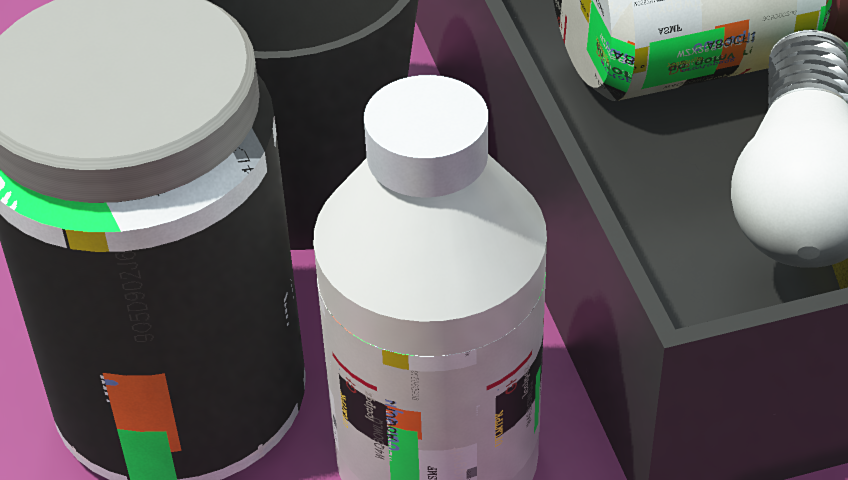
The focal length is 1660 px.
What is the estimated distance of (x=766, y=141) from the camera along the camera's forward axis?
1.605 ft

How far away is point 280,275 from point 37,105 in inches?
3.37

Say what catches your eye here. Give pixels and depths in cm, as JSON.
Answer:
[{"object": "bottle", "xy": [432, 296], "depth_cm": 40.7}]

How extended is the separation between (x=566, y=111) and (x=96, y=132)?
236 millimetres

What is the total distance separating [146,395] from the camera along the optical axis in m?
0.45

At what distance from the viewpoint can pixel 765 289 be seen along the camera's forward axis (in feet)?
1.75

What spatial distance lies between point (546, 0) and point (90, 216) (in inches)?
11.15

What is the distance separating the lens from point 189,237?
0.41 metres

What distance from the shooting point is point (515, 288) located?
1.359ft

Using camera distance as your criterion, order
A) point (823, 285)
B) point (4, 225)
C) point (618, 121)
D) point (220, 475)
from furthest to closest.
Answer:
point (618, 121) > point (823, 285) > point (220, 475) > point (4, 225)

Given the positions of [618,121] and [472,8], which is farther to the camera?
[618,121]

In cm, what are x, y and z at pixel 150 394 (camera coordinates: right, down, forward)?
(-7.4, 4.2, 45.0)

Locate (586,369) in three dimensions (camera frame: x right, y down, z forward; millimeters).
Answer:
(49, 39, 505)

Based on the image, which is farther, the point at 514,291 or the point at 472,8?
the point at 472,8

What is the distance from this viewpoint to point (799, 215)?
1.571ft

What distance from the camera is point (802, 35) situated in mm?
521

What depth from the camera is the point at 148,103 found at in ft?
1.34

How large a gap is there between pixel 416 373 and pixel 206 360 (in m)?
0.06
